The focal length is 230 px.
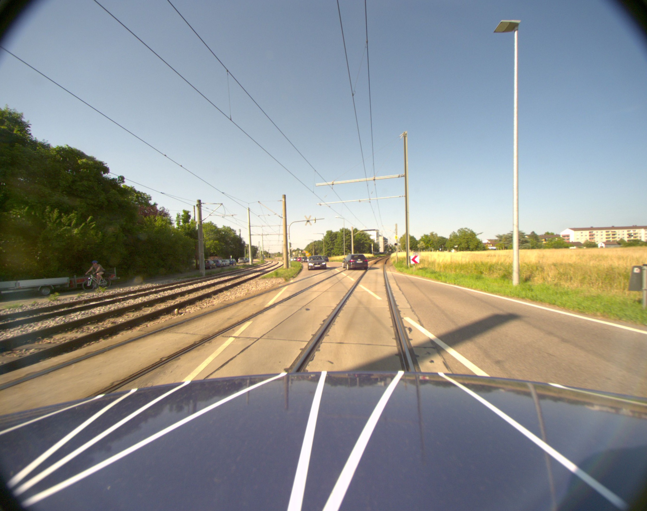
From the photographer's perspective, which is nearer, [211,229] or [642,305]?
[642,305]

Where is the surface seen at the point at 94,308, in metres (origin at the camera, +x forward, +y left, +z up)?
(8.35, 8.44, -1.85)

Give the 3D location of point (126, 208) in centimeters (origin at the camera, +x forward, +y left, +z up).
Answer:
(1993, 1739, 434)

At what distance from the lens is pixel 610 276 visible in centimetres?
621

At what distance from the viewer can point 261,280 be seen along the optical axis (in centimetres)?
1519

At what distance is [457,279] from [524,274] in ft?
7.27

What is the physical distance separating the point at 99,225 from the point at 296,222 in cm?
1651

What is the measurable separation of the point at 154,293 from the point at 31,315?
16.4 feet

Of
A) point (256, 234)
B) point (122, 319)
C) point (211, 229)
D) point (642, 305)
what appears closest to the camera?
point (642, 305)

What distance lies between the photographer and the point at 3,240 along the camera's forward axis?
12.4 meters

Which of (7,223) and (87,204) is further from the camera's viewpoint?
(87,204)

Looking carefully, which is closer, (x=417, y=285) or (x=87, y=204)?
(x=417, y=285)

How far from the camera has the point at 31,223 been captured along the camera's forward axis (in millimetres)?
13582

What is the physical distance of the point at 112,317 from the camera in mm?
6919

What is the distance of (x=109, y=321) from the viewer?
22.3ft

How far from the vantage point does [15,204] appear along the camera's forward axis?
45.4 feet

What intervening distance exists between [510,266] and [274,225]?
3925 cm

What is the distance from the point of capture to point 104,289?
14.5 metres

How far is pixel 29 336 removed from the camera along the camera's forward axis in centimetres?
564

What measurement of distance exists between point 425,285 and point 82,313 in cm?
1299

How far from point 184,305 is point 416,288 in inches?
369

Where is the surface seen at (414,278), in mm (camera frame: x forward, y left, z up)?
(12491, -4957, -1098)

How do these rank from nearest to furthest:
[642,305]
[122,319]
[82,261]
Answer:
[642,305], [122,319], [82,261]
